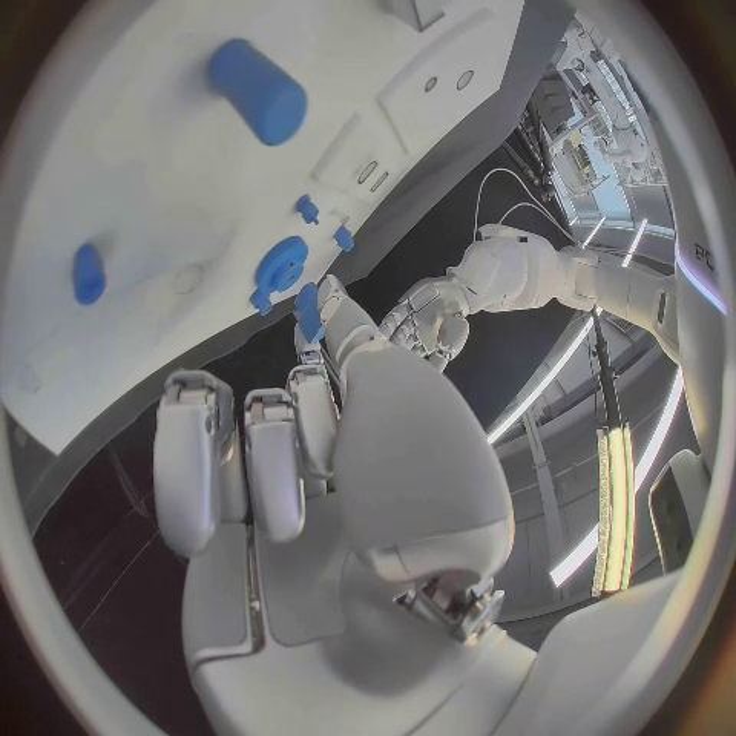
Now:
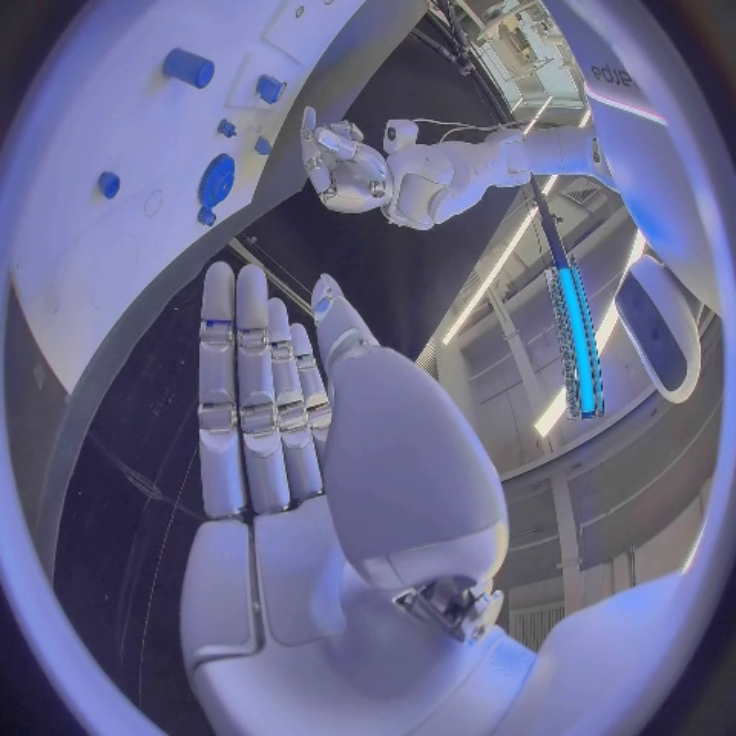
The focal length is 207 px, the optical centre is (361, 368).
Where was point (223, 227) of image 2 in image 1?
[278, 306]
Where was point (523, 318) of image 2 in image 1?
[555, 447]
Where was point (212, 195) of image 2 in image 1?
[272, 280]
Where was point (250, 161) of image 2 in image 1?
[324, 251]
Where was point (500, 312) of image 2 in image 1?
[533, 436]
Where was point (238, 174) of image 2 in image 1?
[309, 262]
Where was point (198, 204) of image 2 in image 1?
[253, 285]
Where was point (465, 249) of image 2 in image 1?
[512, 374]
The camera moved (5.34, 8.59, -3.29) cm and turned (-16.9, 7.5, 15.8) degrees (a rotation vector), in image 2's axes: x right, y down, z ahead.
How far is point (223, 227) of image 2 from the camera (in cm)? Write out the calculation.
Same point in image 1: (278, 306)
Lens distortion: too large to triangulate
Depth by eye ≈ 29.4 cm
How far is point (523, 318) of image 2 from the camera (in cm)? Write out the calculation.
Same point in image 1: (555, 447)
Lens distortion: too large to triangulate
Depth by eye ≈ 230.1 cm
